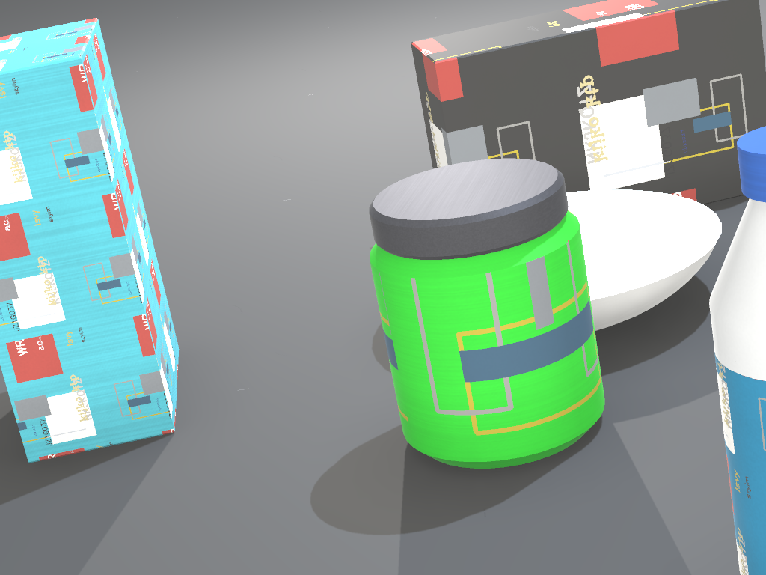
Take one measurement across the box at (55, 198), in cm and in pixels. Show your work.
Physical span ≈ 18.4 cm
Opposite edges: (21, 33), (108, 445)
Apparent span = √((108 − 21)² + (445 − 33)²) = 421 px
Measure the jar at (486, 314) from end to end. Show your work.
Physical span ≈ 11.8 cm
Opposite edges: (461, 163), (511, 466)
Apparent span = √((511 − 461)² + (466 − 163)²) = 307 px
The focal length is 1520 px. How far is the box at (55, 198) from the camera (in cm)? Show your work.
Depth = focal length × physical span / apparent span = 1520 × 18.4 / 421 = 66.4 cm
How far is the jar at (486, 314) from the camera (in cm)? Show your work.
Depth = focal length × physical span / apparent span = 1520 × 11.8 / 307 = 58.4 cm
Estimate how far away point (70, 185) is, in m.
0.608
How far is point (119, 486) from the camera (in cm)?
60.9
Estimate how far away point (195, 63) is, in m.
1.444
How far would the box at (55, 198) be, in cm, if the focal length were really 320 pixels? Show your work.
Depth = focal length × physical span / apparent span = 320 × 18.4 / 421 = 14.0 cm
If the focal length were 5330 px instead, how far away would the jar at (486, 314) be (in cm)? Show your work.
Depth = focal length × physical span / apparent span = 5330 × 11.8 / 307 = 204.9 cm
